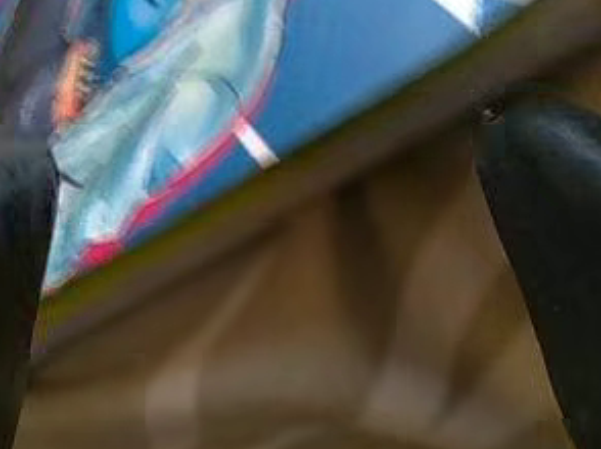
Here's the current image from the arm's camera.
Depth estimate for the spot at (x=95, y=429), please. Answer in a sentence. The distance from the camera to the spot at (x=95, y=429) comes out to 134 mm.
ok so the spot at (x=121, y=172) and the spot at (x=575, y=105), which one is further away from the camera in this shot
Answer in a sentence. Seen from the camera, of the spot at (x=121, y=172) and the spot at (x=575, y=105) the further one is the spot at (x=121, y=172).
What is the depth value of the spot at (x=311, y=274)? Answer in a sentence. The camera is separated from the spot at (x=311, y=274) by 114 mm.
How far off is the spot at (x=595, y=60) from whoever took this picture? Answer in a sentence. The distance from the camera to the spot at (x=595, y=60) is 97 mm.
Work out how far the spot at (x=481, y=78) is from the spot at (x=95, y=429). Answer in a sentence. Taking depth into account, the spot at (x=481, y=78) and the spot at (x=95, y=429) are 84 mm apart.
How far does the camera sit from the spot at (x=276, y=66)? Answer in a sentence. Relative to the camera, the spot at (x=276, y=66) sits at a depth of 107 mm.
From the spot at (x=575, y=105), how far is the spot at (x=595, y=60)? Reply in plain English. Straight-line distance, the spot at (x=575, y=105) to the spot at (x=595, y=60): 7 mm.
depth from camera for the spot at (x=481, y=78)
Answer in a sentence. Relative to the camera, the spot at (x=481, y=78) sits at a depth of 100 mm.
